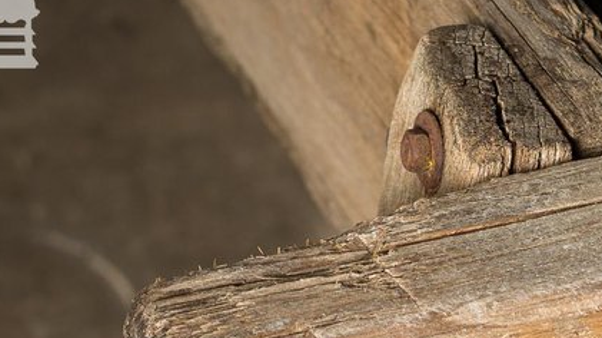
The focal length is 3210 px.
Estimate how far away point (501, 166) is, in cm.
70.1
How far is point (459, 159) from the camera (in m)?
0.70
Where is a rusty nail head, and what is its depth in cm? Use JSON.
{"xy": [423, 151], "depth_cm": 73.1}
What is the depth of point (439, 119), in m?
0.72
